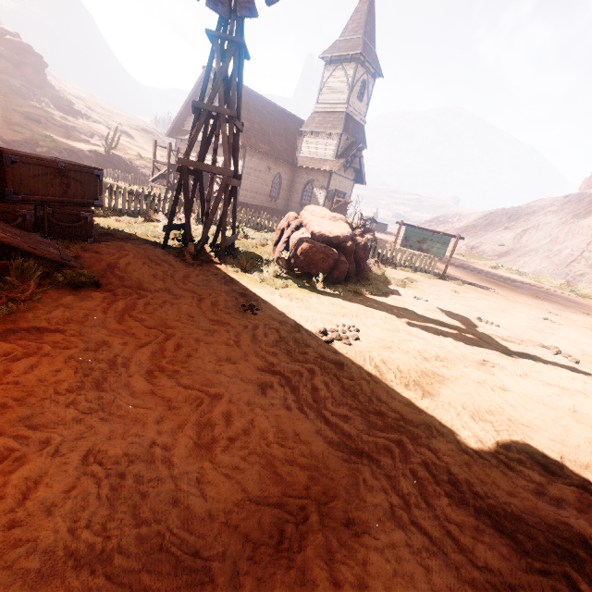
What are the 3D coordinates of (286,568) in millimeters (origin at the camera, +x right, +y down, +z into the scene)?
(-59, 1656, 1800)

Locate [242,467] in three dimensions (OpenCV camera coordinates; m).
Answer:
(-0.43, 1.39, 2.40)

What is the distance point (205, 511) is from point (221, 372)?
1.63 metres

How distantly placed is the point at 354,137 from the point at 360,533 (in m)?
27.9

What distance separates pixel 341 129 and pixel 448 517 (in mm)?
25989

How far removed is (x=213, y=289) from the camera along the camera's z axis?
6141mm

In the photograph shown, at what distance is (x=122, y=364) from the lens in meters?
3.24

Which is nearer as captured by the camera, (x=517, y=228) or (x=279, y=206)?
(x=279, y=206)

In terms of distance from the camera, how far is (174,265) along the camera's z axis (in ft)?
21.9

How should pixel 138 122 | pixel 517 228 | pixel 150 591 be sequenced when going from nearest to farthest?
pixel 150 591, pixel 517 228, pixel 138 122

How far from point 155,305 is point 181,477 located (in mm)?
3152

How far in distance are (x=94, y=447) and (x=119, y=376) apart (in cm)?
88

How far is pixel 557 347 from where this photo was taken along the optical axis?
769 centimetres

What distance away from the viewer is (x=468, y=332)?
24.5 feet

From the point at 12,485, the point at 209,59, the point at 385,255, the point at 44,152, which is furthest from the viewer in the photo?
the point at 44,152

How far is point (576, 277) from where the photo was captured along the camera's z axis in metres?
30.6

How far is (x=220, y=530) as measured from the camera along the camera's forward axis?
1935 millimetres

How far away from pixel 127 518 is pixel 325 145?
27143mm

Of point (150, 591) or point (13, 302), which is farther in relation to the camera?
point (13, 302)

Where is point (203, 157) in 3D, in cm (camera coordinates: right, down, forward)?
(-276, -410, 878)

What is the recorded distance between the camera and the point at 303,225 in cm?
966

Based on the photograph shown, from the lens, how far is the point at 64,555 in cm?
164
